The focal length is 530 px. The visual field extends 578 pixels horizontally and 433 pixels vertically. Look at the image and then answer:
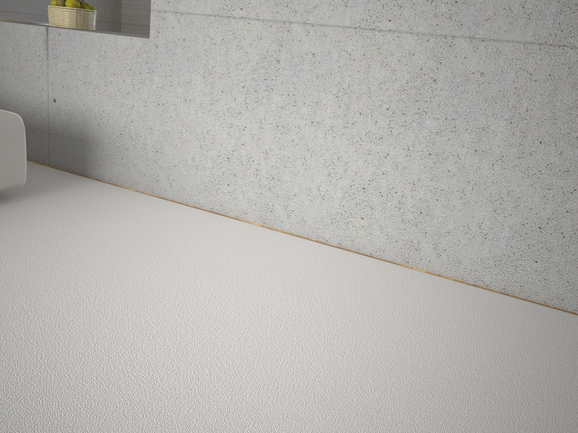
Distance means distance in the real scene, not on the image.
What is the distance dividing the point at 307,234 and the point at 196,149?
2.93ft

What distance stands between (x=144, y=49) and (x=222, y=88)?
637 mm

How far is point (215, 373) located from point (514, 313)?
4.63 ft

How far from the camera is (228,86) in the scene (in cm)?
308

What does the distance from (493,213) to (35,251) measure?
2.19 m

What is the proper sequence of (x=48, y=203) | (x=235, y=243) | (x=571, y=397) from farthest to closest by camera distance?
(x=48, y=203)
(x=235, y=243)
(x=571, y=397)

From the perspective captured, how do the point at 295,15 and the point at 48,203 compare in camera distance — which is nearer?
the point at 295,15

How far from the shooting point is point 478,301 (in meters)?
2.50

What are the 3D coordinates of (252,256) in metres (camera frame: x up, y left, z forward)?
(-0.20, 0.19, 2.75)

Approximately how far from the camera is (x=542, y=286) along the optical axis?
2.53 metres

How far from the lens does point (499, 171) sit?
249 centimetres

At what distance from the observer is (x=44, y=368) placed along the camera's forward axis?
5.72 feet

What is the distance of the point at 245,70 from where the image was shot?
3.01m

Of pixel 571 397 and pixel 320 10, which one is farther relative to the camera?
pixel 320 10

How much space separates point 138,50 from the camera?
3334 millimetres

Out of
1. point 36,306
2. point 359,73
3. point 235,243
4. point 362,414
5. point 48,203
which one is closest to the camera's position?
point 362,414

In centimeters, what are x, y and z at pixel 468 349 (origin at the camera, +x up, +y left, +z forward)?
(-51, -70, 210)

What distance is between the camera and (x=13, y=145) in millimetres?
3029

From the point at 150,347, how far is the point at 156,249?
2.90ft

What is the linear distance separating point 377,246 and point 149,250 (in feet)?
3.91

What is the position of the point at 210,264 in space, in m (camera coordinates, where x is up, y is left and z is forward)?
(-0.23, 0.38, 2.61)

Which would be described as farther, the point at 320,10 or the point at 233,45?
the point at 233,45

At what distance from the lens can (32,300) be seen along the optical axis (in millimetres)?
2128
